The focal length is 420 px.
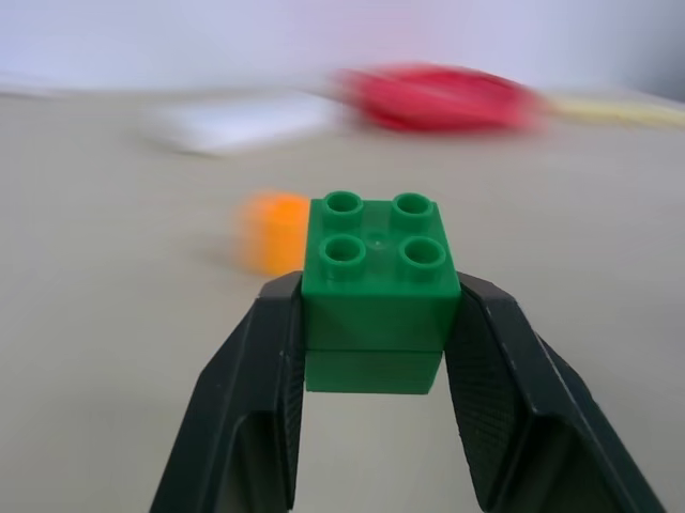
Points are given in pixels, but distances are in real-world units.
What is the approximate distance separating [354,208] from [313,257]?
0.014m

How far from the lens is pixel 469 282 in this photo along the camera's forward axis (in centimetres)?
8.4

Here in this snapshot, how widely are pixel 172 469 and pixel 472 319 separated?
53 mm

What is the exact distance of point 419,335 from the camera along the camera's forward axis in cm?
8.8

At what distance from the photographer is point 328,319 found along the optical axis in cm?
8.5

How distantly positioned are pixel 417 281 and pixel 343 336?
0.020 meters

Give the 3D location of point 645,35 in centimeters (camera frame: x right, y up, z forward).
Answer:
(62.9, 46.2, 86.1)

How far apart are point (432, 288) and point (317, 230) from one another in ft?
0.093

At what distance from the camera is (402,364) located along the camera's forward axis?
9.5 centimetres

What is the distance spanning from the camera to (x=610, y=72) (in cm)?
86.1

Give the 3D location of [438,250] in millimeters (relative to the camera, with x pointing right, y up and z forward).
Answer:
(19, 2, 84)

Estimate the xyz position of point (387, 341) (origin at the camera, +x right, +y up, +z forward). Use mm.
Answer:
(10, -18, 89)

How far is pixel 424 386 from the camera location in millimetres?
100

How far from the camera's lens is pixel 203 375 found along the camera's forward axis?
6.4cm

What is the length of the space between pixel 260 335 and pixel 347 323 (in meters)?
0.023

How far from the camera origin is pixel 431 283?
0.082 meters

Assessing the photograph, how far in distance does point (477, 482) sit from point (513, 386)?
23 mm

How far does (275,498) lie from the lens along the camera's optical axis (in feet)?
0.218
